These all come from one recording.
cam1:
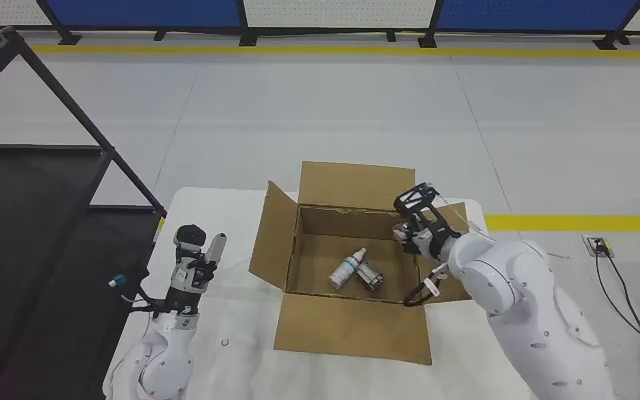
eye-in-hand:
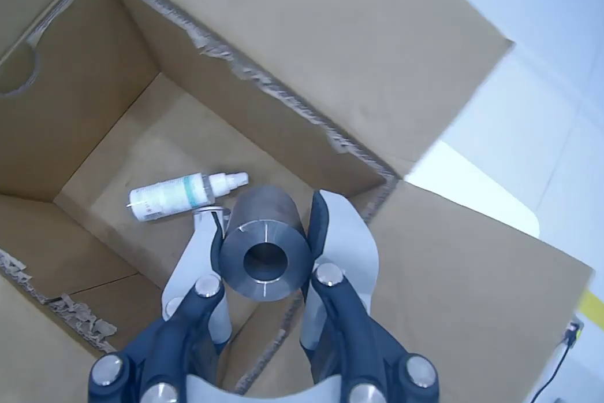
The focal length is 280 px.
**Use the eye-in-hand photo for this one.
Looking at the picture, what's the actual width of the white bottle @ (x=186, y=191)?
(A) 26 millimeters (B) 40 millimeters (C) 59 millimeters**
B

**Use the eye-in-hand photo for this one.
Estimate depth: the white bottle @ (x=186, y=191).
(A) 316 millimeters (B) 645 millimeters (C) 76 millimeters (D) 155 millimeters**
A

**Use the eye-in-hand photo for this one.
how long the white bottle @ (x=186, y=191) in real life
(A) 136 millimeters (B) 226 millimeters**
A

